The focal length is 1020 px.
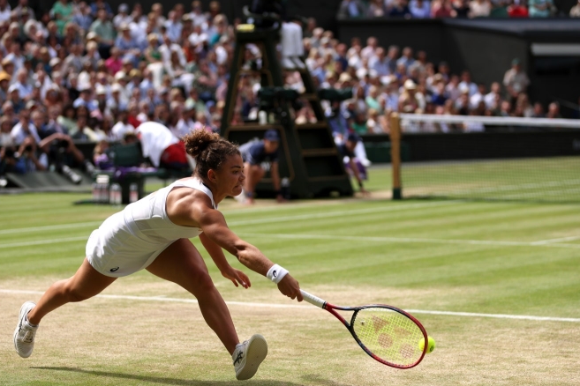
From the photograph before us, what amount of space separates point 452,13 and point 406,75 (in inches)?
173

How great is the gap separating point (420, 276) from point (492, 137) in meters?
22.8

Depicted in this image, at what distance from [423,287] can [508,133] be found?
78.4ft

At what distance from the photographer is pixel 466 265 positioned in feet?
36.8

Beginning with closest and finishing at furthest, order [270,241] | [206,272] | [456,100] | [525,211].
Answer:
[206,272], [270,241], [525,211], [456,100]

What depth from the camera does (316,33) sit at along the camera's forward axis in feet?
105

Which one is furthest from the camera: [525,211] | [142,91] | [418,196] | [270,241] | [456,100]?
[456,100]

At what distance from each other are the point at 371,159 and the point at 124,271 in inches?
962

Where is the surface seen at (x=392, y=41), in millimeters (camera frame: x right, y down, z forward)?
(3531, -5222, 35405)

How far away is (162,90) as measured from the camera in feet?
85.7

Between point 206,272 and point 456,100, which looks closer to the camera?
point 206,272

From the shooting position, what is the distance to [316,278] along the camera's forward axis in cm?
1036

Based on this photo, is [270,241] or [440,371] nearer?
[440,371]

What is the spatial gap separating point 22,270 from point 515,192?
1261 centimetres

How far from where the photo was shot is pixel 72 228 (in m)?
14.9

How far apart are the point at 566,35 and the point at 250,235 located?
23.8 m

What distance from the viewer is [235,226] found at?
50.7 ft

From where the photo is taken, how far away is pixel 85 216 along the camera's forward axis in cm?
1666

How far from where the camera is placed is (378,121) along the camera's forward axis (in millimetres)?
30417

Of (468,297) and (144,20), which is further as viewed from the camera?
(144,20)

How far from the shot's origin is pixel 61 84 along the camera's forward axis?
25.4 metres

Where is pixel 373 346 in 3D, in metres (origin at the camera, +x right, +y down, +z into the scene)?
(0.50, 0.92, 6.13)

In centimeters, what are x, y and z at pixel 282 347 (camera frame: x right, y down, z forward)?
(-5, 110, 727)
